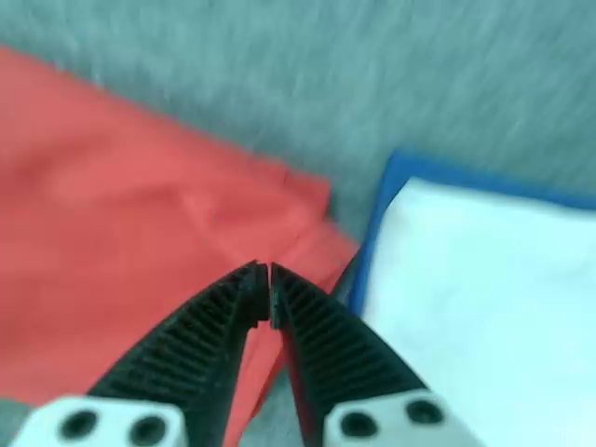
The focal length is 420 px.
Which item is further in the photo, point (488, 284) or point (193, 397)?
point (488, 284)

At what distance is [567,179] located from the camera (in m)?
0.191

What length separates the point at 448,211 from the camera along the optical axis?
0.554ft

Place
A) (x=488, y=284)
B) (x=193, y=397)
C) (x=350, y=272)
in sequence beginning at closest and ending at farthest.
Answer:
(x=193, y=397) < (x=488, y=284) < (x=350, y=272)

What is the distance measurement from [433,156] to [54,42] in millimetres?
163

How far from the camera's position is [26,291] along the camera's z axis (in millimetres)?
188

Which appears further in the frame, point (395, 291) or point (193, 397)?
point (395, 291)

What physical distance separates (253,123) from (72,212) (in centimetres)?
8.6

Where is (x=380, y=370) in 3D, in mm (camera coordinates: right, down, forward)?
(18, 32, 89)

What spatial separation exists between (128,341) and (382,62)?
0.165 metres

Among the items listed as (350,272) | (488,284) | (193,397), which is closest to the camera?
(193,397)

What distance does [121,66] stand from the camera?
171mm

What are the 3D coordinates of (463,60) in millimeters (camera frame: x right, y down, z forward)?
(70, -66, 176)

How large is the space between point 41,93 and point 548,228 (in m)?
0.212

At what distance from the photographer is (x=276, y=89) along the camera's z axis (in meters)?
0.176

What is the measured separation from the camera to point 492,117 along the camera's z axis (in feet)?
0.599

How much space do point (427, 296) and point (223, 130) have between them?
109 mm

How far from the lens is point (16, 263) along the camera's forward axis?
18.5 centimetres

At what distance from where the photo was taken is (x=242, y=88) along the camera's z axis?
175 millimetres

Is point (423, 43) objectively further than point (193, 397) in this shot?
Yes

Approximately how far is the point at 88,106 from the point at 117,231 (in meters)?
0.053

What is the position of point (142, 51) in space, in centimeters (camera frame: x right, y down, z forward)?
(-6.0, -6.7, 17.0)

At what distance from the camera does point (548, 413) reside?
0.181m
